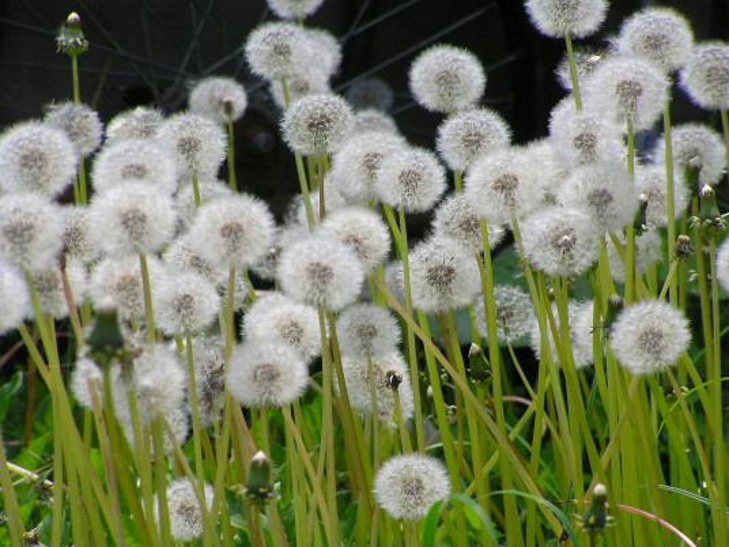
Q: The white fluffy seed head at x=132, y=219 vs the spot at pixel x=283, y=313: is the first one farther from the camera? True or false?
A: false
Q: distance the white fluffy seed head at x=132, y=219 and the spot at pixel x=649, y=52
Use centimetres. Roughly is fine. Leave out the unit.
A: 40
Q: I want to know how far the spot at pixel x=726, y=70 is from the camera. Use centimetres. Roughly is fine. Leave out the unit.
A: 88
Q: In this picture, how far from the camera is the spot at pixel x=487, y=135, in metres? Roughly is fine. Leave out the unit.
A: 0.89
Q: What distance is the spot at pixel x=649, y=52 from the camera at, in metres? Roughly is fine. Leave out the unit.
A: 0.92
